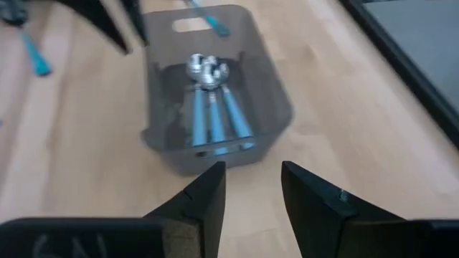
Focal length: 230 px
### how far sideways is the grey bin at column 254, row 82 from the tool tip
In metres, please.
0.019 m to the right

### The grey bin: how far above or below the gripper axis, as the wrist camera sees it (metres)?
0.007 m up

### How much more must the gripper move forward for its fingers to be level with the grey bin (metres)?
0.213 m

